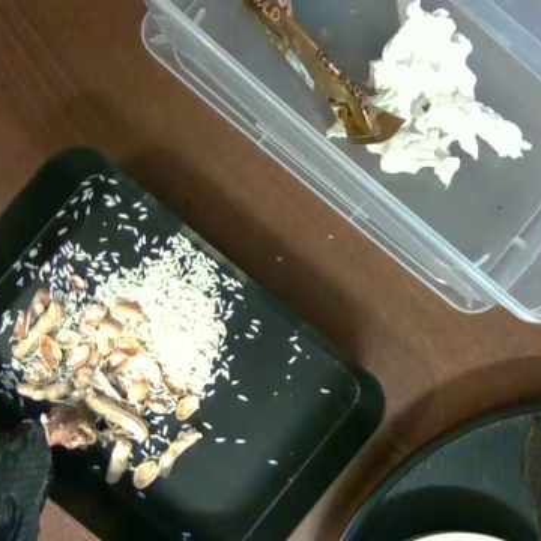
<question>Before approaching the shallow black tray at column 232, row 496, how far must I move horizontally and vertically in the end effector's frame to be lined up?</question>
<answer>left by 4.2 centimeters and down by 22.1 centimeters</answer>
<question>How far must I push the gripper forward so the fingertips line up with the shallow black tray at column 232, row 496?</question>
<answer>16.8 centimeters</answer>
